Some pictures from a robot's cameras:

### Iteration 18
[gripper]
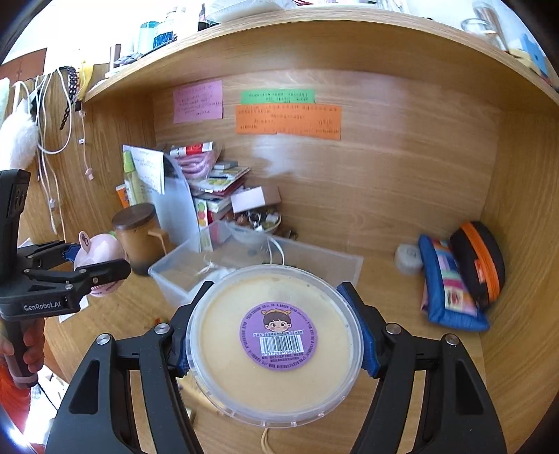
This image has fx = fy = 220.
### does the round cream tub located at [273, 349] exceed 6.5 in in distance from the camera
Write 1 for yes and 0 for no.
0

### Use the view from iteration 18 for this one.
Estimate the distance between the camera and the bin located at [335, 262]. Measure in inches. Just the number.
11.7

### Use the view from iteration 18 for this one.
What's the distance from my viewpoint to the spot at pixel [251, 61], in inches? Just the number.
9.7


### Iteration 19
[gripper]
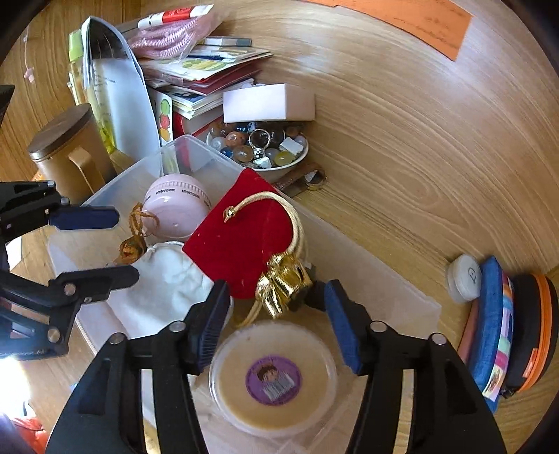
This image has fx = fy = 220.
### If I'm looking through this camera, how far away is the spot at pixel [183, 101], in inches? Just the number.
6.4


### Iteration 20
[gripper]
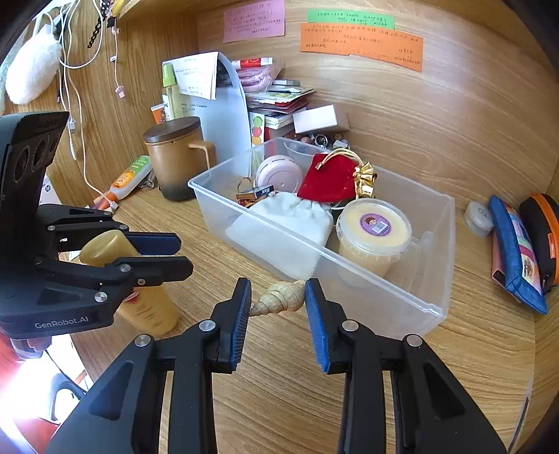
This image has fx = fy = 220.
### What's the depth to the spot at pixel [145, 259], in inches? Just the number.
4.5

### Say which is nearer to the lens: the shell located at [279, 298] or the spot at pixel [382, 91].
shell located at [279, 298]

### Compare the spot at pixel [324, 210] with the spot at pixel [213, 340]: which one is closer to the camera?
spot at pixel [213, 340]

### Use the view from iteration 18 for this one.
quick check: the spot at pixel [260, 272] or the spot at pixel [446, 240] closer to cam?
spot at pixel [260, 272]

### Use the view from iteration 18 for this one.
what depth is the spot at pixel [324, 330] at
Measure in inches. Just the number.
3.1

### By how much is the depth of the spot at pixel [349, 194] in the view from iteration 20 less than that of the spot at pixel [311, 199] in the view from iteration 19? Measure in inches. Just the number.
1.6

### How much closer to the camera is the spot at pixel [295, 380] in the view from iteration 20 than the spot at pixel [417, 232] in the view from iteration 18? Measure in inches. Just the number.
8.7

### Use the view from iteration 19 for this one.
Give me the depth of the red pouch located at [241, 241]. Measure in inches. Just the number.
5.4

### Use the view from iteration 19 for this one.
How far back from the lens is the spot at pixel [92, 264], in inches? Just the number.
6.4

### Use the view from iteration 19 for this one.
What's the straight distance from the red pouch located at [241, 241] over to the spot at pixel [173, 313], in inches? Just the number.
2.6

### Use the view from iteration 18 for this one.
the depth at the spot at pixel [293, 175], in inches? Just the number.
16.1

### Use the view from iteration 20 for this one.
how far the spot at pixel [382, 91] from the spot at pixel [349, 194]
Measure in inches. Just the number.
8.5

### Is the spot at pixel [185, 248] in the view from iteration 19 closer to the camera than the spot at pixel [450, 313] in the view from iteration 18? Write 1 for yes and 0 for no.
1

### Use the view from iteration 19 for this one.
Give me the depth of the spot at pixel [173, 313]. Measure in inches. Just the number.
4.7

